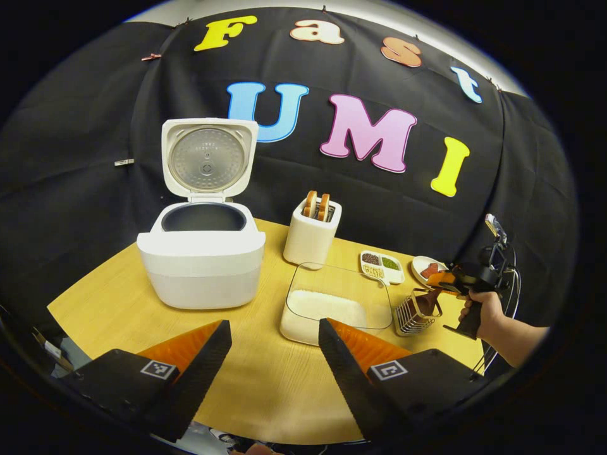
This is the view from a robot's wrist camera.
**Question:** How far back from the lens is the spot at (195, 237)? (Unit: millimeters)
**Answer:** 283 mm.

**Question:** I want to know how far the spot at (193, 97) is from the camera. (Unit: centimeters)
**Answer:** 59.1 cm.

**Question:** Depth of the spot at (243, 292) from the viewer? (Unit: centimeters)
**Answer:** 35.1 cm.

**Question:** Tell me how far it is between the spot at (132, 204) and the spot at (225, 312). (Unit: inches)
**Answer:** 33.6 in.

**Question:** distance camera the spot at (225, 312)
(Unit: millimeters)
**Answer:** 366 mm.

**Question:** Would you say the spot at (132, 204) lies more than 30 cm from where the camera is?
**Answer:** Yes.

